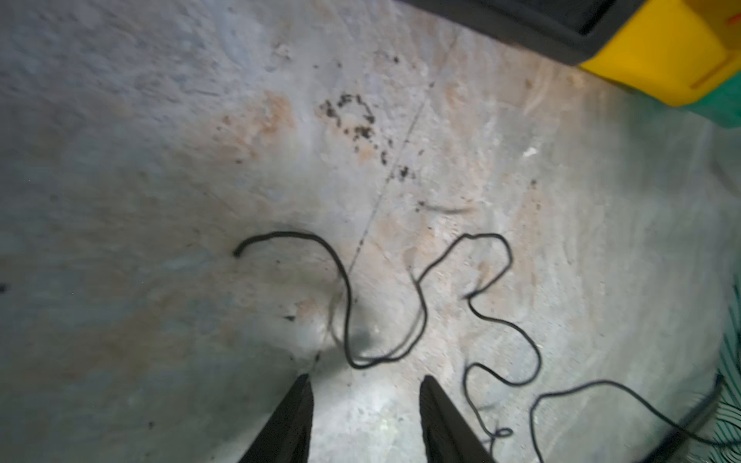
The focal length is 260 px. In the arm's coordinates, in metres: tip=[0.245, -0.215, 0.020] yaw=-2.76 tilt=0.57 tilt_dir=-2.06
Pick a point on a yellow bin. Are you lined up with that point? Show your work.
Yellow bin: at (672, 53)
Going straight down, the gripper lands at: (346, 366)
Gap right in the picture ≈ 0.150 m
Gap up in the picture ≈ 0.127 m
Picture right, in the arm's axes = (cos(yaw), sin(yaw)) = (cos(-2.76), sin(-2.76)) = (-0.928, -0.372)
Picture up, in the arm's axes = (-sin(yaw), cos(yaw)) = (0.372, -0.928)
Move = gap right × picture right + gap up × picture up = 0.150 × (-0.928, -0.372) + 0.127 × (0.372, -0.928) = (-0.092, -0.174) m
Goal = tip + move = (0.245, -0.215) + (-0.092, -0.174) = (0.153, -0.389) m
Length of the move = √((-0.092)² + (-0.174)²) = 0.197 m
Lined up (within 0.02 m)? 0.197 ≥ 0.02, so no
